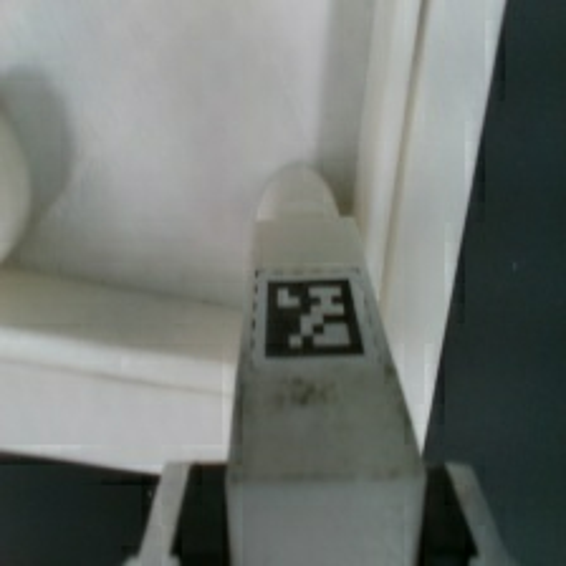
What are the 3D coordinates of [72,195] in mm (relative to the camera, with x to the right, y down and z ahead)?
(-79, -17, 146)

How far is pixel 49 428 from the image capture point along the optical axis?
0.457ft

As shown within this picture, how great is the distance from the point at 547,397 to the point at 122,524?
0.634 feet

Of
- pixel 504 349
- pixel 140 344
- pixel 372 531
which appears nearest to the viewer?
pixel 372 531

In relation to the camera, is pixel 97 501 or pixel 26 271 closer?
pixel 26 271

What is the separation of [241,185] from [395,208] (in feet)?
0.18

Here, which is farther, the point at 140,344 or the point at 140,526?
the point at 140,526

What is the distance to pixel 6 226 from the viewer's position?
0.434 feet

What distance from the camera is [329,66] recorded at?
0.14m

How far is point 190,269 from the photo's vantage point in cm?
15.4

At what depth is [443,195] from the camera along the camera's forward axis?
0.12 metres

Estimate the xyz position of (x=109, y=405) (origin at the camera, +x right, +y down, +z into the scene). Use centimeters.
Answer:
(-6.1, 2.5, 13.8)

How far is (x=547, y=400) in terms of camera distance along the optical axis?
176mm

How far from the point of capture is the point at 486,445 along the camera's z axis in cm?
18.1

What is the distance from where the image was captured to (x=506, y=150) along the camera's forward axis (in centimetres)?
15.0

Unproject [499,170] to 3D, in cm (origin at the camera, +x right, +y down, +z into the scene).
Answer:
(8.0, -2.3, 15.2)

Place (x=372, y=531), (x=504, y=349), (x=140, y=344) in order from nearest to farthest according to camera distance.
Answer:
(x=372, y=531) → (x=140, y=344) → (x=504, y=349)

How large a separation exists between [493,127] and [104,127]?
0.463 ft

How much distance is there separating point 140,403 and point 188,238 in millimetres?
38

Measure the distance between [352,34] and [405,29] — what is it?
2.8 cm

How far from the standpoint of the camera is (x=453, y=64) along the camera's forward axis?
0.11 meters

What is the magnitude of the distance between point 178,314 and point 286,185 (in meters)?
0.05
